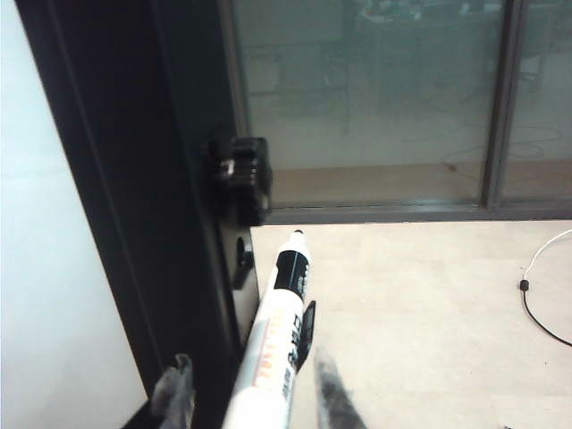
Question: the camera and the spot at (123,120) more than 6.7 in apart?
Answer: nope

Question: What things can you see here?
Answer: I can see a marker, a black frame with a knob, glass panels, a pale floor, a cable and the tips of the gripper.

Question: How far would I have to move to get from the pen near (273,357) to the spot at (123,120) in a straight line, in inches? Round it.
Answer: 3 in

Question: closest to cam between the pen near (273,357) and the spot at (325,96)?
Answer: the pen near (273,357)

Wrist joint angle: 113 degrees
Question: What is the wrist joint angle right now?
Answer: 113 degrees

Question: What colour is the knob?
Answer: The knob is black.

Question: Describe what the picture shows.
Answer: A gripper's fingers are at the bottom edge near a black and white marker, beside a black frame, with a pale floor and glass panels behind.

